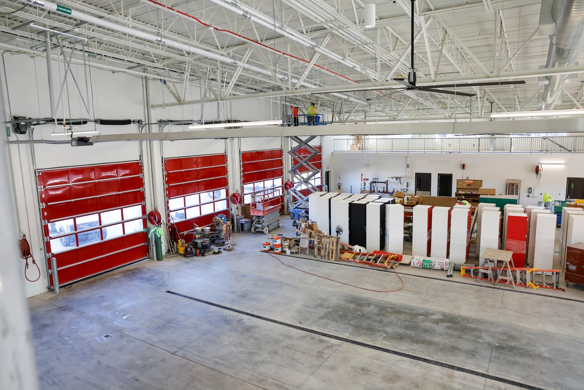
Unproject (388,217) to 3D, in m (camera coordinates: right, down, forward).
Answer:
(3.61, 0.85, 13.84)

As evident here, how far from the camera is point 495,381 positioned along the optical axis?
6770 millimetres

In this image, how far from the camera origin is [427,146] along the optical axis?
1071 inches

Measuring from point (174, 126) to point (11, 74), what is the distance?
6.06 metres

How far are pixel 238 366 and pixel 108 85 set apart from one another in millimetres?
10449

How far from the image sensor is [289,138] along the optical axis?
23219 millimetres

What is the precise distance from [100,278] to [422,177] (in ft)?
65.5

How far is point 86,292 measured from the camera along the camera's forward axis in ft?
37.3

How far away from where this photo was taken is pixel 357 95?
21281mm

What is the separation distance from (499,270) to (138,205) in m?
12.7

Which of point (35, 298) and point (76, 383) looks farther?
point (35, 298)

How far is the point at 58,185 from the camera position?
11641 mm

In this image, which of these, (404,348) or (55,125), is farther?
(55,125)

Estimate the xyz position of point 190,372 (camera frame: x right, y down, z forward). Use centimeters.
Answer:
(-201, 350, 729)

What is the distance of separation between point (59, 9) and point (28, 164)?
6.38m

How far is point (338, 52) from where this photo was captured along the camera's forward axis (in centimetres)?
1311

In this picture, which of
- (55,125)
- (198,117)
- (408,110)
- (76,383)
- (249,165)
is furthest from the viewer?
(408,110)

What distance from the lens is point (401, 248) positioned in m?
13.8

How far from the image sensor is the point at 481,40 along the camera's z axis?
11586 millimetres

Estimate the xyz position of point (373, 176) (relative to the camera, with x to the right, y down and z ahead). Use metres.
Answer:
(5.88, -1.34, 26.59)

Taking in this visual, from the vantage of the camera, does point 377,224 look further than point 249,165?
No

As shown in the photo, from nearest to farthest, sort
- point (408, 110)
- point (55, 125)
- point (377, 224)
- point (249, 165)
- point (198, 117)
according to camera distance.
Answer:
point (55, 125)
point (377, 224)
point (198, 117)
point (249, 165)
point (408, 110)

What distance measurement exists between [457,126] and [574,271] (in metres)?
6.20
